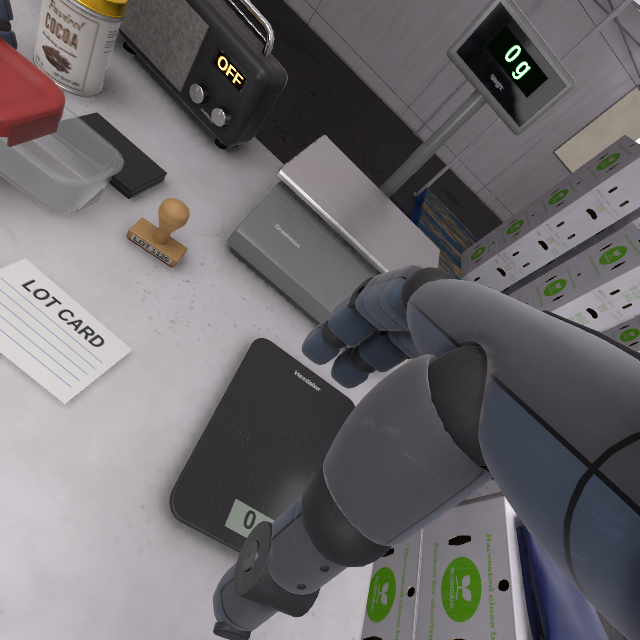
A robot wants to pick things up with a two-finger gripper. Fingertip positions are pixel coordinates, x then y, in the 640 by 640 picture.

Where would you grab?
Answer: [[136, 201], [200, 240]]

